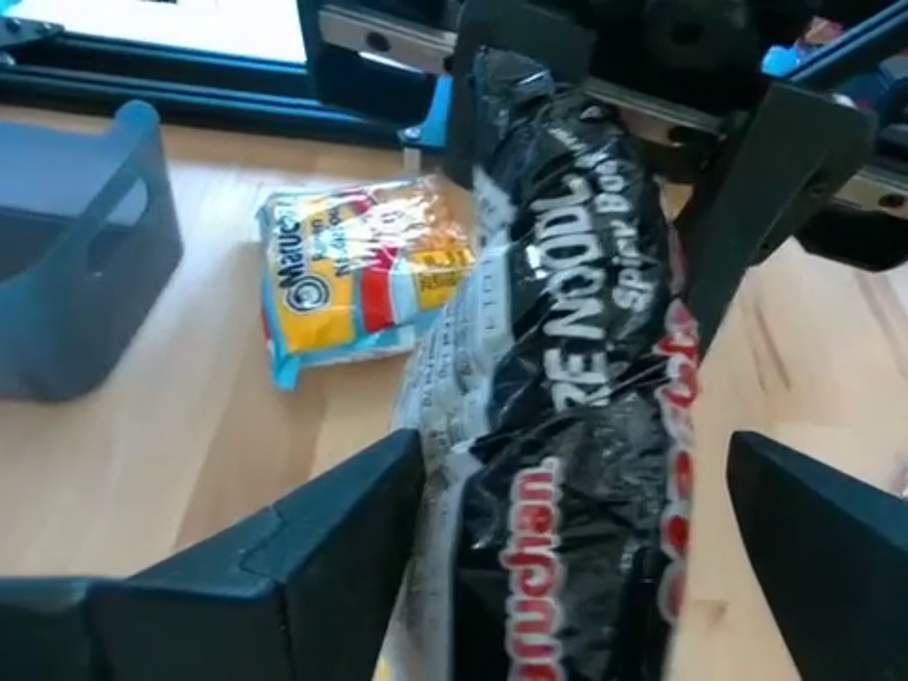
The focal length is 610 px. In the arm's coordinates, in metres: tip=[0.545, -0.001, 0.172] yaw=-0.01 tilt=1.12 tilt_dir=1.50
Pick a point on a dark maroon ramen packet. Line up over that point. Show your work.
Dark maroon ramen packet: at (549, 394)
Spot straight below the gripper: (571, 454)
Error right in the image ≈ -0.009 m
Error up in the image ≈ -0.006 m (measured parallel to the ground, though from here the point appears above the landing spot)
Image right, in the arm's axes = (cos(yaw), sin(yaw)) = (cos(-0.01), sin(-0.01)) = (1.000, -0.010)
Image up, in the arm's axes = (-sin(yaw), cos(yaw)) = (0.010, 1.000)
Move = error right × image right + error up × image up = -0.009 × (1.000, -0.010) + (-0.006) × (0.010, 1.000) = (-0.009, -0.006) m
New position = tip + move = (0.545, -0.001) + (-0.009, -0.006) = (0.536, -0.007) m
Distance to move = √((-0.009)² + (-0.006)²) = 0.011 m
Lined up already (within 0.02 m)? 0.011 < 0.02, so yes
